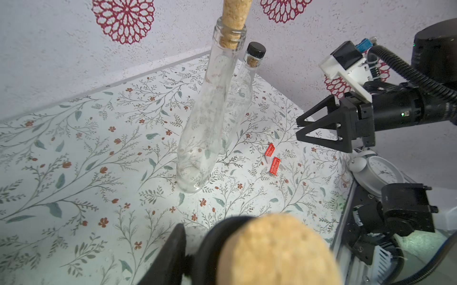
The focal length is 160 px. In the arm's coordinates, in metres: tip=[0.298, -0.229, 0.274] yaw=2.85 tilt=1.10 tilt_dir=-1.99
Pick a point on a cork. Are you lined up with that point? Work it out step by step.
Cork: pixel (272, 249)
Where the gripper would land if it went straight down: (217, 230)
Offset right in the image ≈ 0.009 m
Offset up in the image ≈ -0.011 m
Image right, in the arm's axes = (cos(yaw), sin(yaw)) = (cos(2.85), sin(2.85)) = (-0.958, 0.287)
Image up, in the arm's axes = (-sin(yaw), cos(yaw)) = (-0.287, -0.958)
Move = offset right × image right + offset up × image up = 0.009 × (-0.958, 0.287) + (-0.011) × (-0.287, -0.958) = (-0.005, 0.013) m
Goal = tip + move = (0.298, -0.229) + (-0.005, 0.013) = (0.293, -0.216) m
Distance to move = √((-0.005)² + 0.013²) = 0.014 m
Lined up (within 0.02 m)? 0.014 < 0.02, so yes
